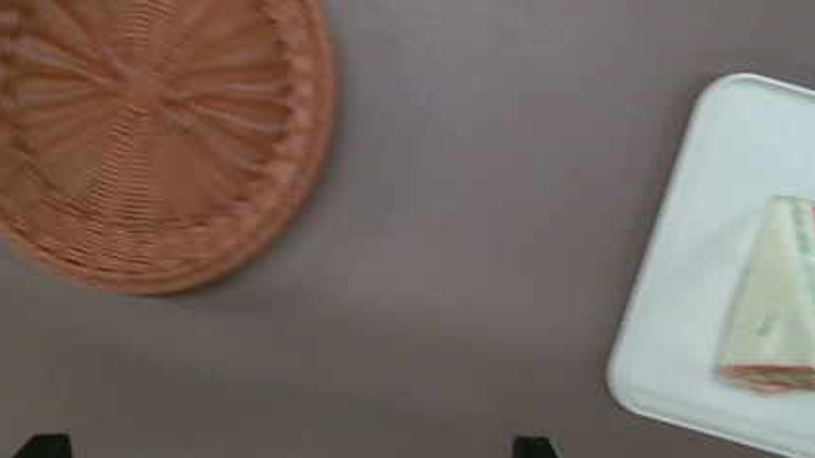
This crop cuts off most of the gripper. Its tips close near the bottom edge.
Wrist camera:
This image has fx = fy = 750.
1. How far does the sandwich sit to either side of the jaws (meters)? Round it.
Maybe 0.30 m to the right.
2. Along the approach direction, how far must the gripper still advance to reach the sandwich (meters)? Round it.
Something like 0.32 m.
